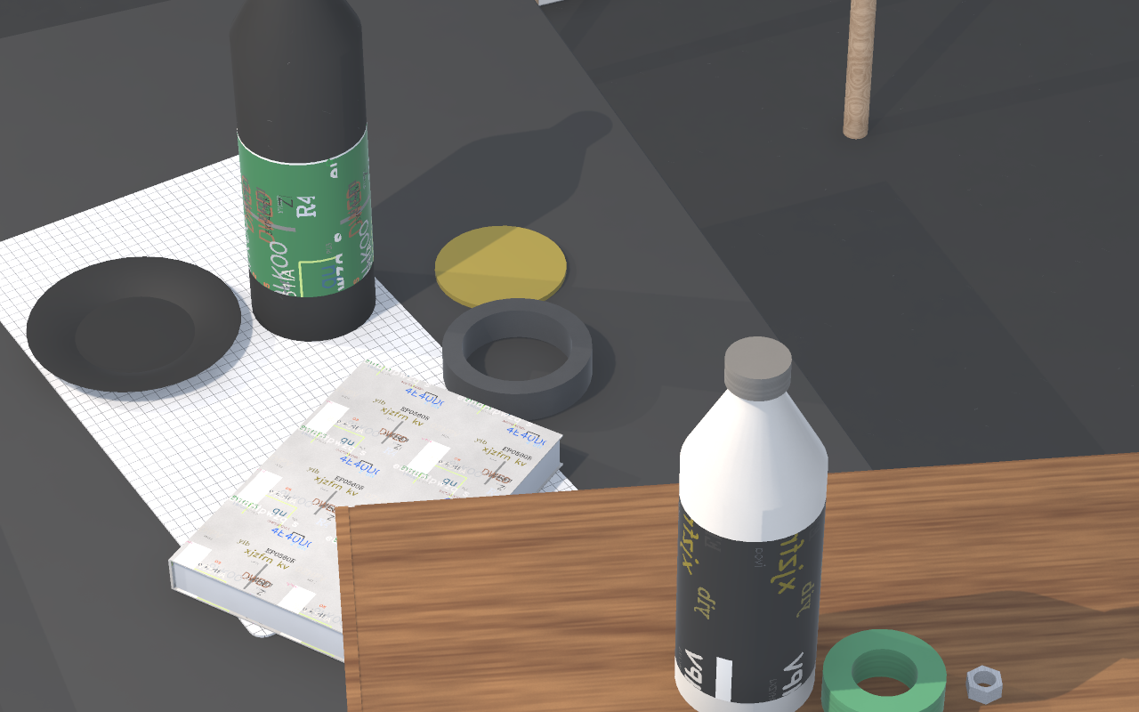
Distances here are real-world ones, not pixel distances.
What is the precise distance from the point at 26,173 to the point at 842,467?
0.675m

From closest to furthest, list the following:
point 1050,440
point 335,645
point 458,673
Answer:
1. point 458,673
2. point 335,645
3. point 1050,440

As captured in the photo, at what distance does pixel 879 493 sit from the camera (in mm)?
1716

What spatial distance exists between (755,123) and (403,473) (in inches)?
65.79

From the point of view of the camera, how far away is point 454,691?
5.277ft

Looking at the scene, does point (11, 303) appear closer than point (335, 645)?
No

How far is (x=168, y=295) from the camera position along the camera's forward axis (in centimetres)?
234.9

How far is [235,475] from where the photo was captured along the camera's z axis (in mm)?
2212

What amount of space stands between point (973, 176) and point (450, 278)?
1440mm

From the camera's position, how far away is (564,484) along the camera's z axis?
2.204 metres

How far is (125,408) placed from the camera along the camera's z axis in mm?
2264

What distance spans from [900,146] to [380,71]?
4.200ft

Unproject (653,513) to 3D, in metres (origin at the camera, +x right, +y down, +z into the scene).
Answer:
(0.043, 0.081, 1.706)

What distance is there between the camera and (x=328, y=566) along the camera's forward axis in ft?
6.908

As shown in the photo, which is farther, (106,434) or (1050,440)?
(1050,440)

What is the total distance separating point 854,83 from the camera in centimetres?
370.5

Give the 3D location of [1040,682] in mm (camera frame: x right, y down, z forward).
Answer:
(229, 159, 1612)
